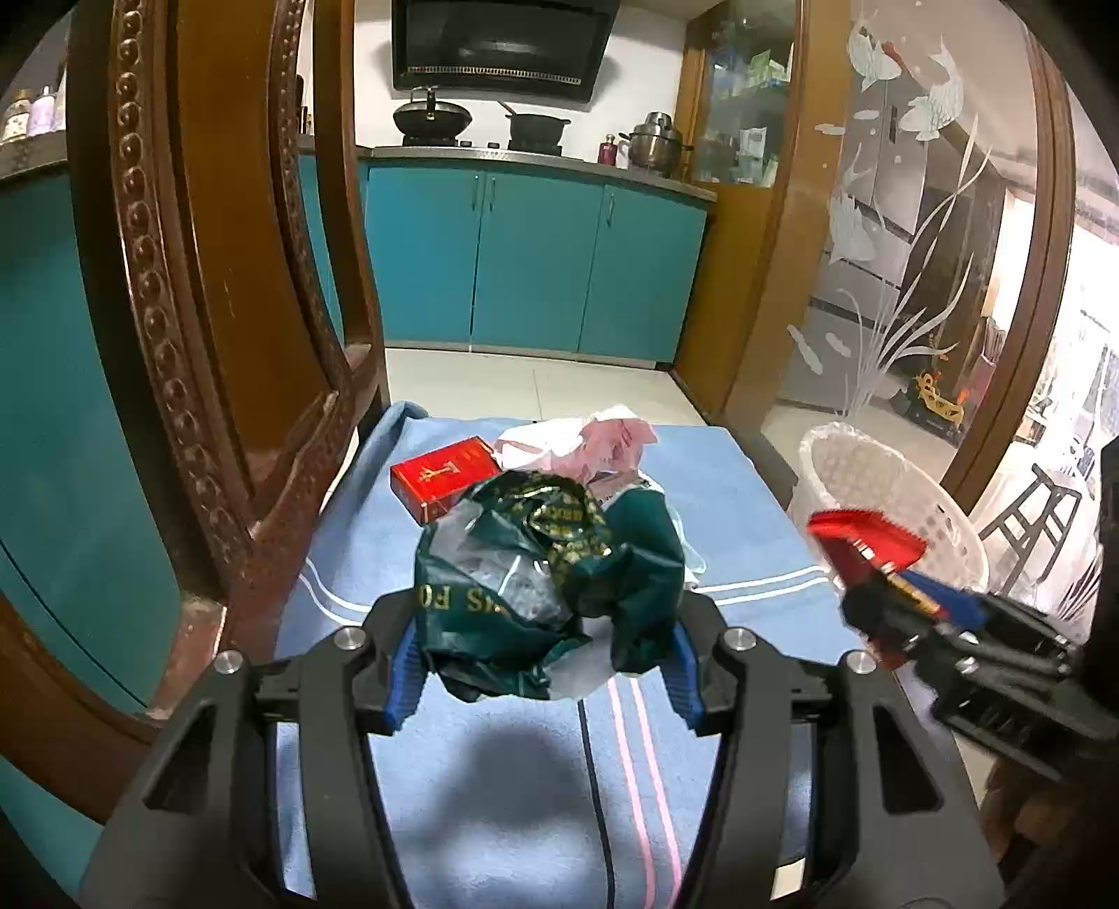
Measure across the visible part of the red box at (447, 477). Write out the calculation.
True size ≈ 8.5 cm
Edge pixels: (399, 499), (493, 457)
Size in the image = √((493 - 399)² + (499 - 457)²) = 103 px
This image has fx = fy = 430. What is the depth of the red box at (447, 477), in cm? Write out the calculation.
Distance = focal length · true size / size in the image = 430 · 8.5 / 103 = 35.5 cm
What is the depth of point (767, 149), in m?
1.036
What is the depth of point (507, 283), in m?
1.481
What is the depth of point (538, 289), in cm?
150.5
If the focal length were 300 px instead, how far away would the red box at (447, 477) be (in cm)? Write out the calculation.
Distance = focal length · true size / size in the image = 300 · 8.5 / 103 = 24.8 cm
